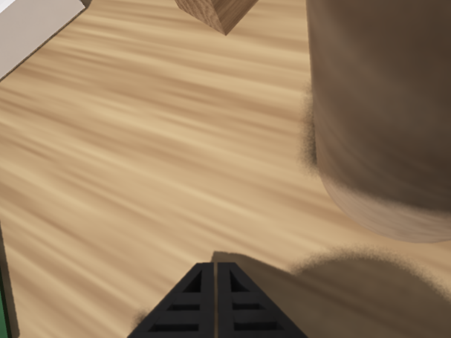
lateral correction for the block @ (19, 23) ... 86 mm to the left
horizontal and vertical TCP correction for the spot at (278, 80) ... 22 mm to the right, 47 mm up
jaw tips to the block @ (19, 23) forward along the approach axis ... 83 mm
in-hand camera vertical offset from the gripper axis to the block @ (19, 23) ... 66 mm up
in-plane offset from the gripper axis to the spot at (187, 187) ... 9 mm to the left, 15 mm up
the spot at (7, 229) distance from viewpoint ... 123 mm
the spot at (278, 80) forward distance from tips along the gripper's pointing direction ... 40 mm
